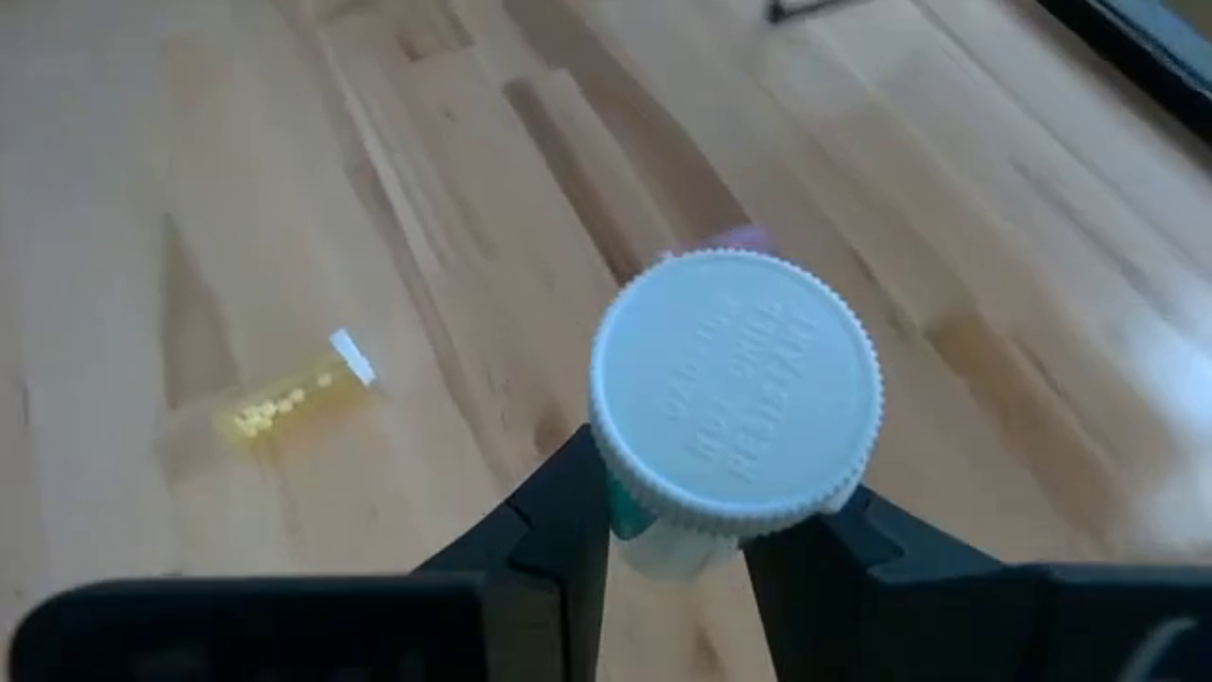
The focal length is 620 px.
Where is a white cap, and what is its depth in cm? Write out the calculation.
Pixel: (739, 389)
Opposite edges: (592, 387), (881, 400)
Apparent size = sqrt((881 - 592)^2 + (400 - 387)^2) = 289 px
Physical size ≈ 2.9 cm
Depth = focal length * physical size / apparent size = 620 * 2.9 / 289 = 6.2 cm
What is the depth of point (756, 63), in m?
0.40
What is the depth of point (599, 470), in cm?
8.6
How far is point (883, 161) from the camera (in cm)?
37.1
